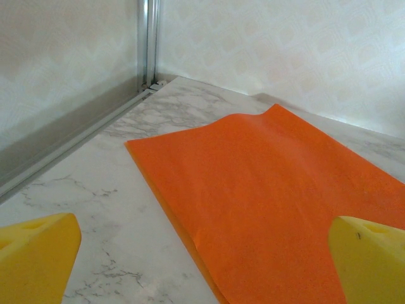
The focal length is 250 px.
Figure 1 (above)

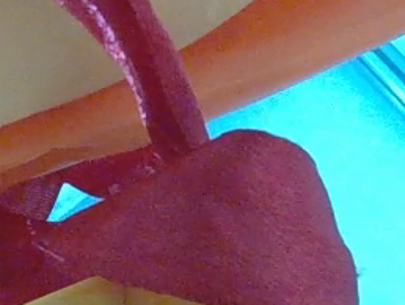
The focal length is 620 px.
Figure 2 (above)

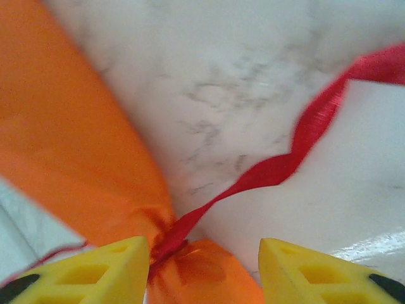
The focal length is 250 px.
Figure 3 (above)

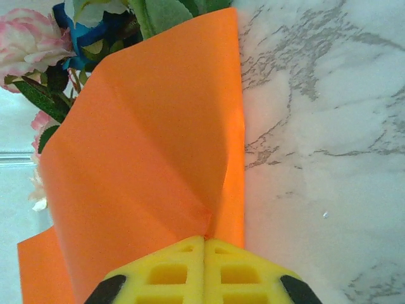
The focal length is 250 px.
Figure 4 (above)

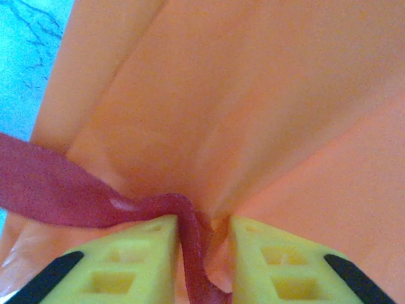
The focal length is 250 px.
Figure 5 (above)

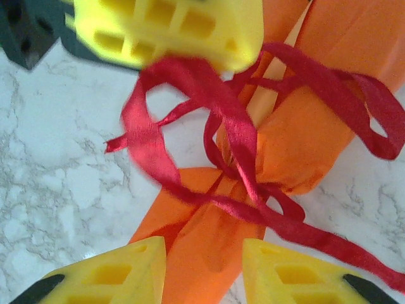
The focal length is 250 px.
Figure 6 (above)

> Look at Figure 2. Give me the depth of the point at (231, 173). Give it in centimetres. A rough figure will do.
The camera is 9 centimetres from the point at (231, 173).
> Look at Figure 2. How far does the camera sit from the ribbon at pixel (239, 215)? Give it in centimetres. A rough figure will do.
It's 9 centimetres away.
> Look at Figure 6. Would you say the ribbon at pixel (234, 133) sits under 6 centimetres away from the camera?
No
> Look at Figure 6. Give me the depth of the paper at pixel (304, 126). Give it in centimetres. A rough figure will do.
I'd say 18 centimetres.
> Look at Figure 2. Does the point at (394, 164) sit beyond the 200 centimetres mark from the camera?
No
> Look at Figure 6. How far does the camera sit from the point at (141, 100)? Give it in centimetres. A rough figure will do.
Somewhere near 10 centimetres.
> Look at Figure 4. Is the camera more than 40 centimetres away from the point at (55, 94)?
No
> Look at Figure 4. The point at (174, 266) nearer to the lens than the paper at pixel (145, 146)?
Yes
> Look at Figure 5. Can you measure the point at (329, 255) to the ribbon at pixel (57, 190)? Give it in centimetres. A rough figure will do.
Around 9 centimetres.
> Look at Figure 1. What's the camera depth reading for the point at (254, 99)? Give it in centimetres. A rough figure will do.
Around 48 centimetres.
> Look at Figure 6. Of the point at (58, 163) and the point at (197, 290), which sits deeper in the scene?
The point at (58, 163) lies farther out.
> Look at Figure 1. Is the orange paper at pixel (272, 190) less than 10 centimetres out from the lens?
No
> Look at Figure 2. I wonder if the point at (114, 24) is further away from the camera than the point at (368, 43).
No
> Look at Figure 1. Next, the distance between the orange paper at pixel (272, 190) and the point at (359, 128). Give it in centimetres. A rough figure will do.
About 28 centimetres, straight-line.
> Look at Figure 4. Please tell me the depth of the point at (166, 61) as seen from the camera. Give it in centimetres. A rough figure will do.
Roughly 12 centimetres.
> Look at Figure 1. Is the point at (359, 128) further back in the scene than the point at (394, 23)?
Yes
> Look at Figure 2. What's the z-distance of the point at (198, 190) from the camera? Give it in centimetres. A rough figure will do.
Somewhere near 9 centimetres.
